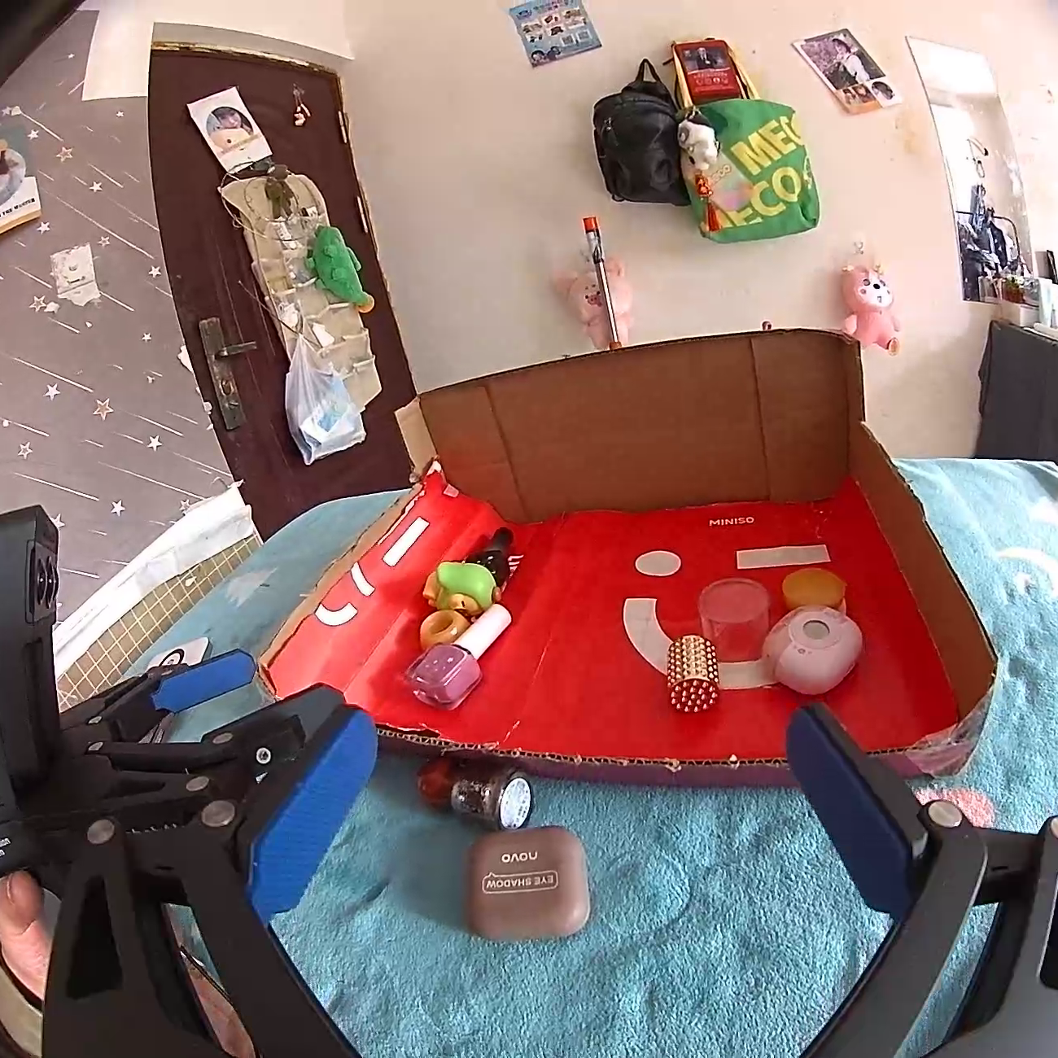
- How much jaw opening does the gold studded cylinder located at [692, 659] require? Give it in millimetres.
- 24 millimetres
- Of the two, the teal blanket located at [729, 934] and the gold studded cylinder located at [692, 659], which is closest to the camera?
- The teal blanket
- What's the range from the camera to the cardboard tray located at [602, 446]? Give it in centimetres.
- 39 centimetres
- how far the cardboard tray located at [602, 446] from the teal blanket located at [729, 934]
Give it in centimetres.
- 34 centimetres
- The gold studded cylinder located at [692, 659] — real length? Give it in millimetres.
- 37 millimetres
